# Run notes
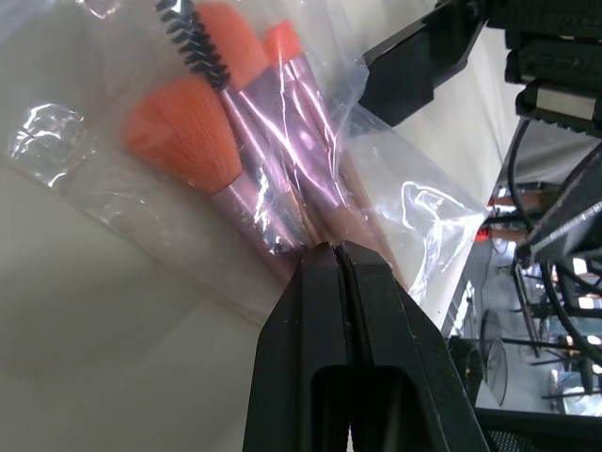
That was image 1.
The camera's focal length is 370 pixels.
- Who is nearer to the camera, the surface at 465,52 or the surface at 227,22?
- The surface at 227,22
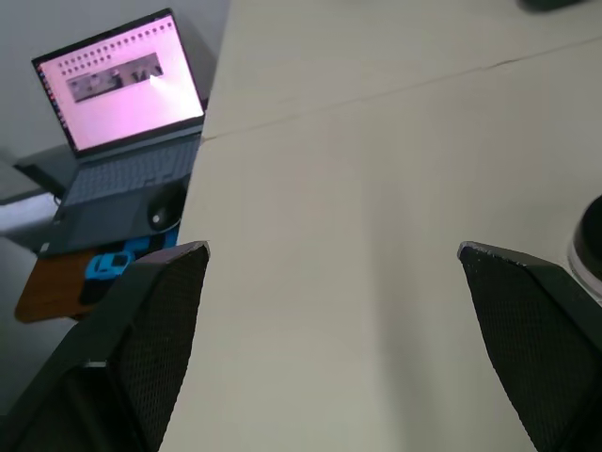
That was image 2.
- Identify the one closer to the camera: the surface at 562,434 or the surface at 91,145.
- The surface at 562,434
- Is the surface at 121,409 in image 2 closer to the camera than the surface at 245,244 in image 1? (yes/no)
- Yes
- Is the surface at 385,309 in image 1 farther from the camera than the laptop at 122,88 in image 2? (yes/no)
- No
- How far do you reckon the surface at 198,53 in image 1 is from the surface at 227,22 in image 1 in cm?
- Approx. 1.4 centimeters
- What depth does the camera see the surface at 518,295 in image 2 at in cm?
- Approx. 7.5 centimeters
